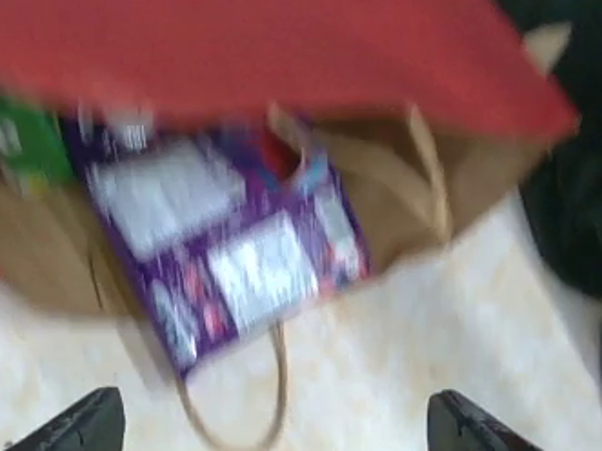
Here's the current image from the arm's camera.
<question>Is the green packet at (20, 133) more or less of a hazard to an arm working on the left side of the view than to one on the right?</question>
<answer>more</answer>
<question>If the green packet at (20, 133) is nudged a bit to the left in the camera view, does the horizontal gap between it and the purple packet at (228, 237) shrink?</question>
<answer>no</answer>
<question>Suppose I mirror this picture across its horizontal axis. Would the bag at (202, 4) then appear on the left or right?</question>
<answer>left</answer>
